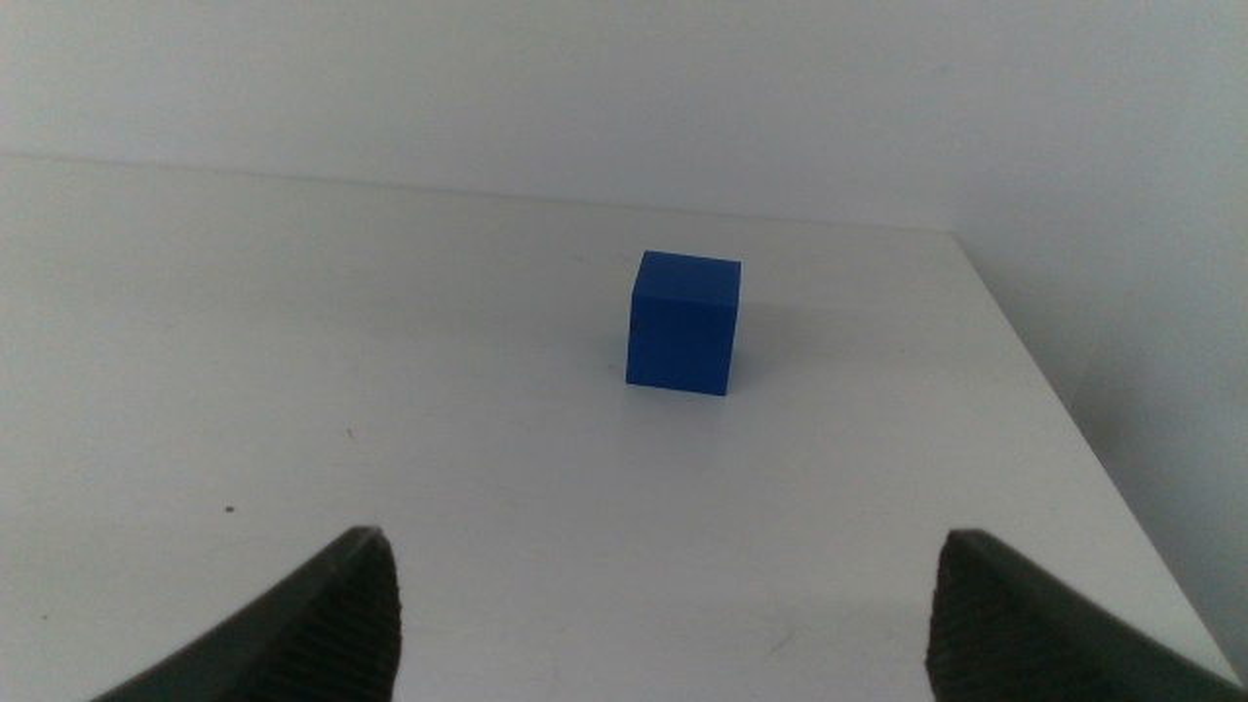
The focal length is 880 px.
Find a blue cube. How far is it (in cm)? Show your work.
Location: (685, 320)
Edges: (674, 388), (690, 257)
Size in the image = √((690 − 674)² + (388 − 257)²) = 132 px
Real size ≈ 6.9 cm
Distance from the camera = focal length × real size / size in the image = 880 × 6.9 / 132 = 46.0 cm
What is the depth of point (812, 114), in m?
0.614
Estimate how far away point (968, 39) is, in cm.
58.6
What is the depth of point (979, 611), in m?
0.104
